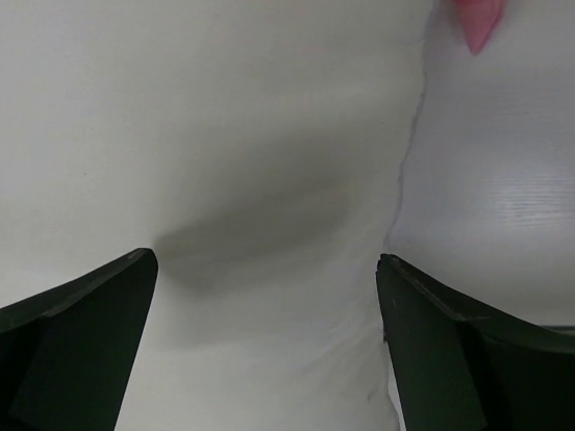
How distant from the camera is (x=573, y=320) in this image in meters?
0.338

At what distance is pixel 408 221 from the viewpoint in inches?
13.08

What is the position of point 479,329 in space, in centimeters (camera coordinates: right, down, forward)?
(3.9, 2.3, 8.4)

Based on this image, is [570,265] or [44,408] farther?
[570,265]

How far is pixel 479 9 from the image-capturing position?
0.268m

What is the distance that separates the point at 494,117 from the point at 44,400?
0.307 m

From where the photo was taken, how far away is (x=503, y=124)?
0.292 metres

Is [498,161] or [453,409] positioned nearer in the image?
[453,409]

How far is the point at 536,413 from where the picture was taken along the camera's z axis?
61 mm

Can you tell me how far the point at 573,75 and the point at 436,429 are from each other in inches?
10.90

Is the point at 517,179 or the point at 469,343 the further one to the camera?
the point at 517,179

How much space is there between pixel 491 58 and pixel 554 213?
126 mm

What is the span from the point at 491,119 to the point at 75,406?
0.987ft

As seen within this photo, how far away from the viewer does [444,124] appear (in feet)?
0.988

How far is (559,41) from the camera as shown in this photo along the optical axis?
0.267 metres

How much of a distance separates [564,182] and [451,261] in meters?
0.099

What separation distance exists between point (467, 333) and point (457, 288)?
0.291 metres

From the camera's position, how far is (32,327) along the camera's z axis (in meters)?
0.077

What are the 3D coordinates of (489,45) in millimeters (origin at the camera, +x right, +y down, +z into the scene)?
(136, -115, 276)

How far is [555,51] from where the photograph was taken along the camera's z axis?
0.269 metres

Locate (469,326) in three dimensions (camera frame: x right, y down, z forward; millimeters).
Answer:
(36, 22, 82)
